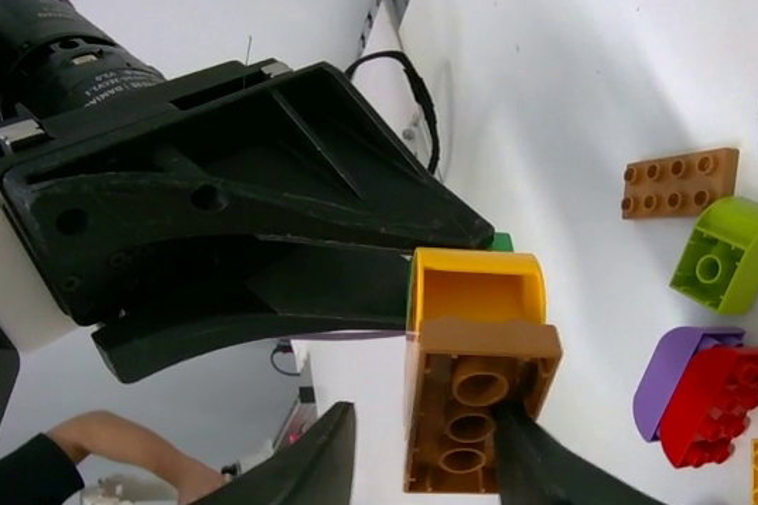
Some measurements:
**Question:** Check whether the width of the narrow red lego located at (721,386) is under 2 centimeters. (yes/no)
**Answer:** No.

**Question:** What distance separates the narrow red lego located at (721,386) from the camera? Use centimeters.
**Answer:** Approx. 23.9 centimeters.

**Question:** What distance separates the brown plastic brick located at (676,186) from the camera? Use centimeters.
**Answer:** Approx. 28.4 centimeters.

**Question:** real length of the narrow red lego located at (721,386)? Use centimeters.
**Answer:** Approx. 6.4 centimeters.

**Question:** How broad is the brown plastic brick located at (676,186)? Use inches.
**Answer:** Approx. 1.2 inches.

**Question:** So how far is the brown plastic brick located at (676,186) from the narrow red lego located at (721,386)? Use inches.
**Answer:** Approx. 4.3 inches.

